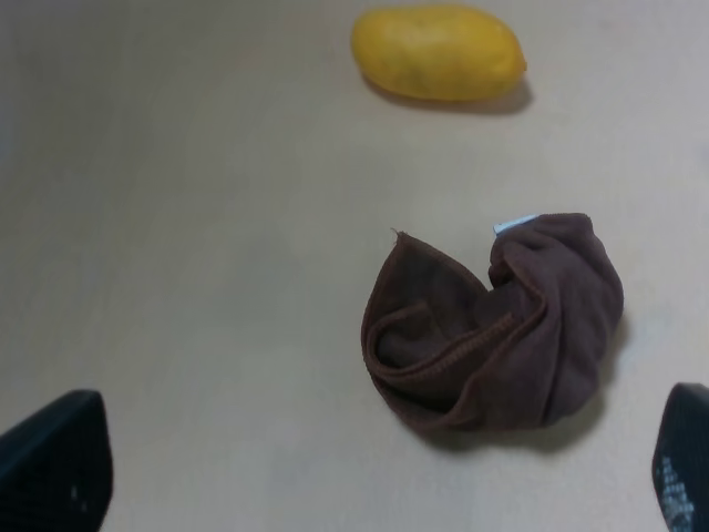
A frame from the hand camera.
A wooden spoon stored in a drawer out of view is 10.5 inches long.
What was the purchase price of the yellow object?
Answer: The photo cannot tell this
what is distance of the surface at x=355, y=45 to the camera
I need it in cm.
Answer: 46.7
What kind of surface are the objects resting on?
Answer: A plain, pale, flat surface
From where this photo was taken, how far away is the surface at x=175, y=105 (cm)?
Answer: 48.0
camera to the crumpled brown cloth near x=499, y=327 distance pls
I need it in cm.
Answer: 32.4
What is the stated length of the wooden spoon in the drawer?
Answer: 10.5 inches
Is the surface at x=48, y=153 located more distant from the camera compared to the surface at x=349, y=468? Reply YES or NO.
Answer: YES
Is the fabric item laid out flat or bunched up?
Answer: The fabric item is bunched up rather than laid out flat.
